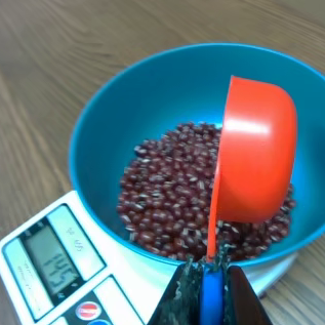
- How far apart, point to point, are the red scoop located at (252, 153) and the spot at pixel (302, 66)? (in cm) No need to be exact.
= 12
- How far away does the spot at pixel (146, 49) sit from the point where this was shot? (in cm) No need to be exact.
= 43
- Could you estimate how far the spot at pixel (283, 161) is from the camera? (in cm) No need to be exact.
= 13
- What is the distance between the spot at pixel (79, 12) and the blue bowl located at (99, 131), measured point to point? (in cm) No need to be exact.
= 35
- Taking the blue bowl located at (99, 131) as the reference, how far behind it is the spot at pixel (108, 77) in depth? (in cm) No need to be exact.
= 18
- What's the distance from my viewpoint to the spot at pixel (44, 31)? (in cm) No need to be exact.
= 48
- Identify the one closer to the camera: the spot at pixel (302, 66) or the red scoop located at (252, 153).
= red scoop located at (252, 153)
